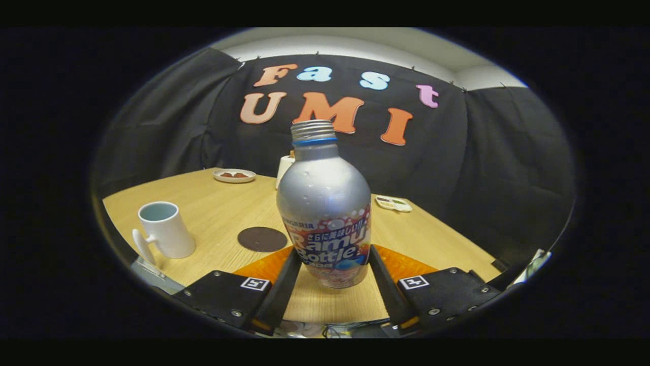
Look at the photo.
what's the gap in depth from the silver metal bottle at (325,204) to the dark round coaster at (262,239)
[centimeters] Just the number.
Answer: 16.9
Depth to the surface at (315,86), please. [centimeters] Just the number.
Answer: 76.5
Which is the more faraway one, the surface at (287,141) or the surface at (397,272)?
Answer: surface at (287,141)
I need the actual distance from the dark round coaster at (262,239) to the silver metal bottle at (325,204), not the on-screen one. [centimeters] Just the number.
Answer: 22.7
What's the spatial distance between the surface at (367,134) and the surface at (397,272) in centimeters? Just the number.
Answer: 83.8
